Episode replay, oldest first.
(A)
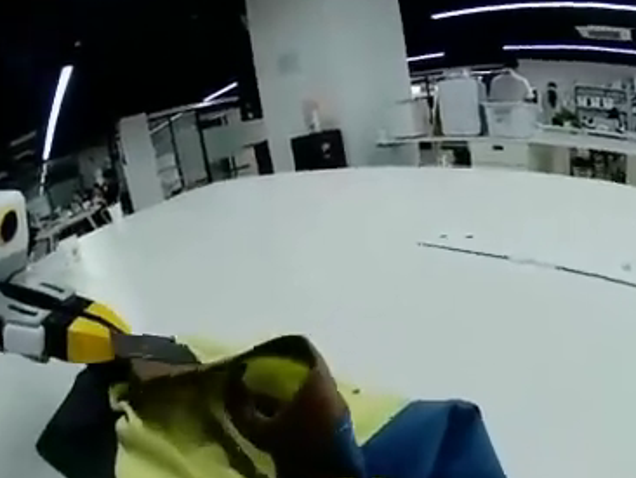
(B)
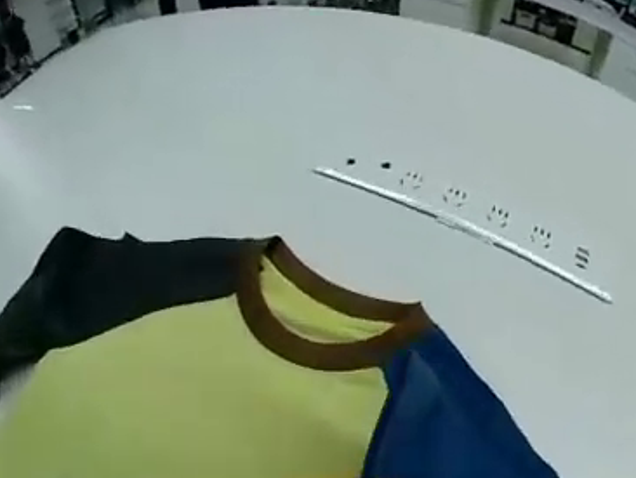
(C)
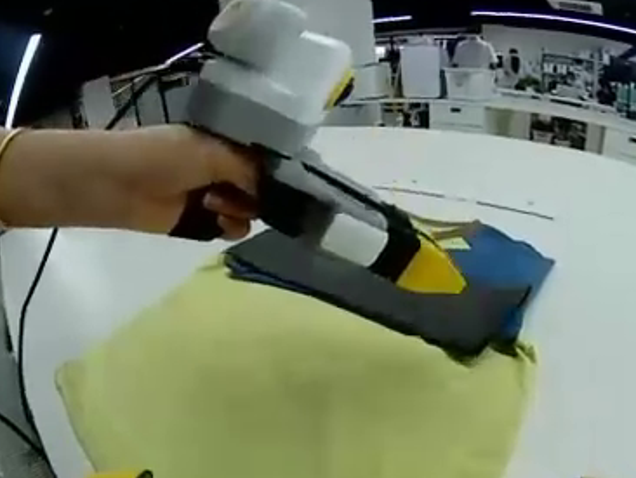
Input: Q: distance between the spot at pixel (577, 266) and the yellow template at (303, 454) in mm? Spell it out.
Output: three hundred thirty-one millimetres
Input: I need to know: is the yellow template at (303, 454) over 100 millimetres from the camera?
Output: yes
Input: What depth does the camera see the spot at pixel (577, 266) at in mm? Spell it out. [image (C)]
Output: three hundred nineteen millimetres
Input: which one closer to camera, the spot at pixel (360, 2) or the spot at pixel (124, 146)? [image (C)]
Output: the spot at pixel (124, 146)
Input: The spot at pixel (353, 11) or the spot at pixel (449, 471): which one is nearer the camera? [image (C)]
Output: the spot at pixel (449, 471)
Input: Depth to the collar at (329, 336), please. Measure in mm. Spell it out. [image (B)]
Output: two hundred thirty-three millimetres
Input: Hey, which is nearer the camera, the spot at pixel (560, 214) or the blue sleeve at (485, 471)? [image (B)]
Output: the blue sleeve at (485, 471)
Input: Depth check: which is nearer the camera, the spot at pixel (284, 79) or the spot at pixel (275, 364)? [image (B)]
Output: the spot at pixel (275, 364)
